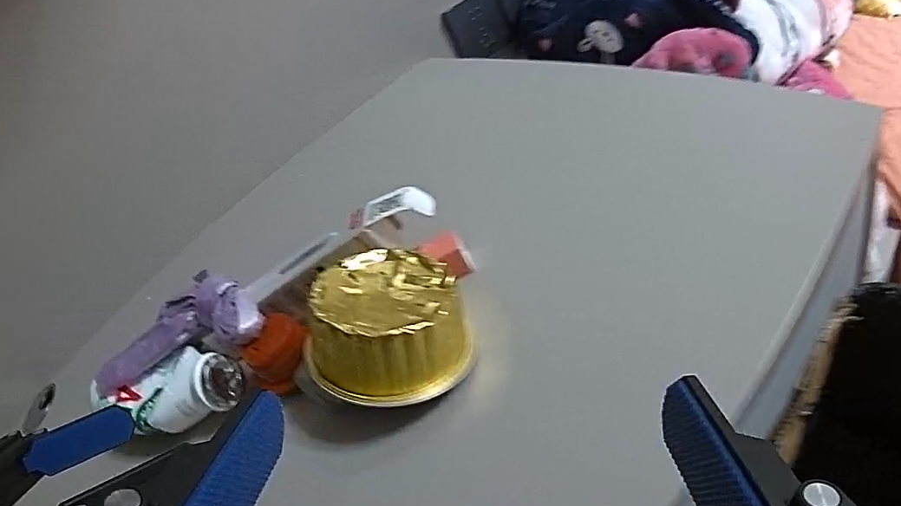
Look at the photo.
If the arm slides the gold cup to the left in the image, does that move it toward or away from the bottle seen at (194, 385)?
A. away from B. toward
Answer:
B. toward
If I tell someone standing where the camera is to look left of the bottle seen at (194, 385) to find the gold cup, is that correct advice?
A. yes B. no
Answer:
B. no
